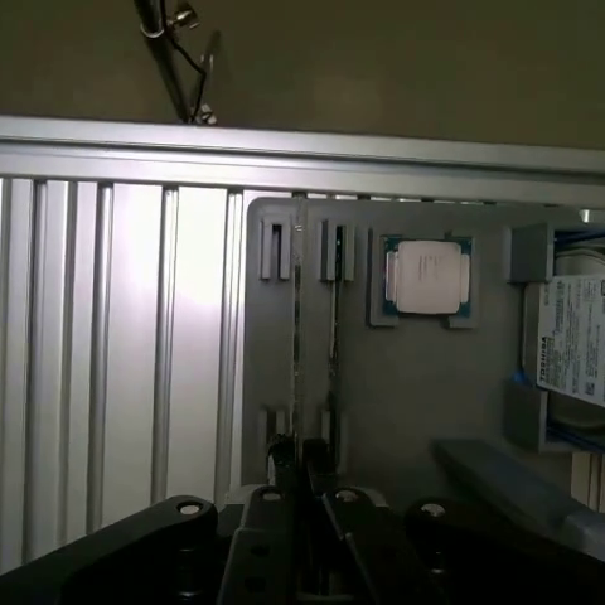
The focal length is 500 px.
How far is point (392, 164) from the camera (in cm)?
30.7
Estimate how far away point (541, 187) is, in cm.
30.9
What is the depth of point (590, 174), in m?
0.31
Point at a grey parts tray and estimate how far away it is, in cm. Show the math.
Position in the image: (421, 378)
Edge pixels: (245, 349), (517, 356)
Span in pixels = √((517 − 245)² + (356 − 349)²) = 272 px
Physical span ≈ 16.7 cm
Distance from the camera = focal length × physical span / span in pixels = 500 × 16.7 / 272 = 30.7 cm
